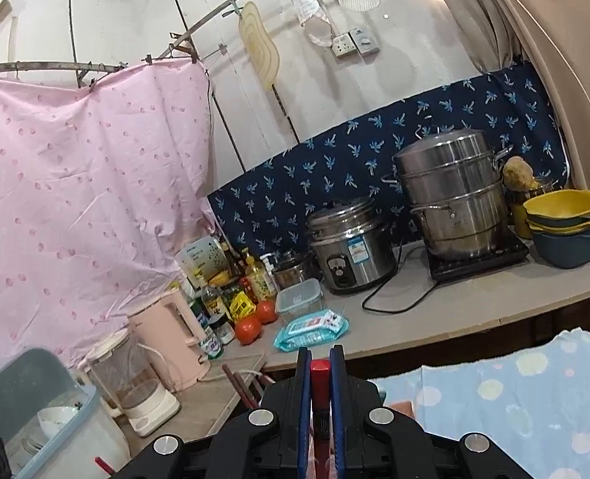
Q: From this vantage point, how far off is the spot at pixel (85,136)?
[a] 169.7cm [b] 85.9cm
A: b
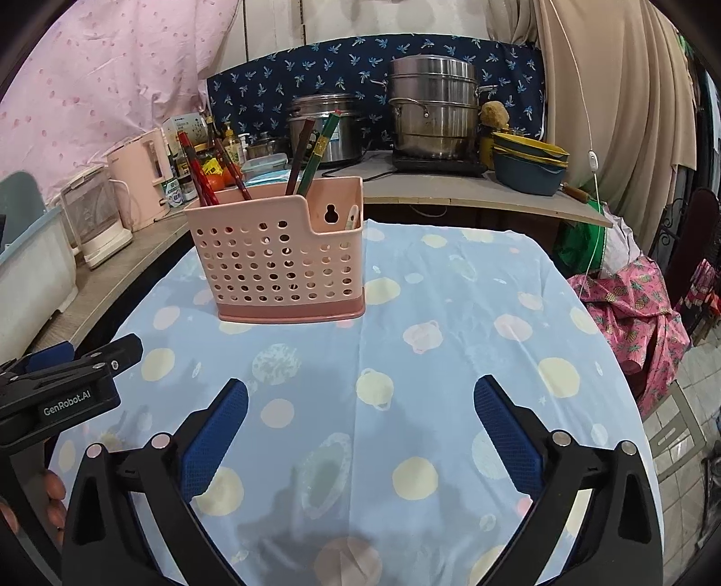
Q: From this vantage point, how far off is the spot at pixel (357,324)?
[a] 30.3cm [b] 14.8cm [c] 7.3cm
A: a
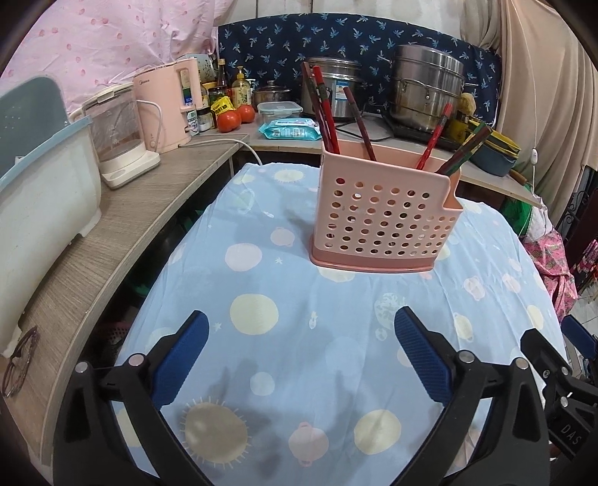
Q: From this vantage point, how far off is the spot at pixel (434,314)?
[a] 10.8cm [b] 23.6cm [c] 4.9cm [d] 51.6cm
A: b
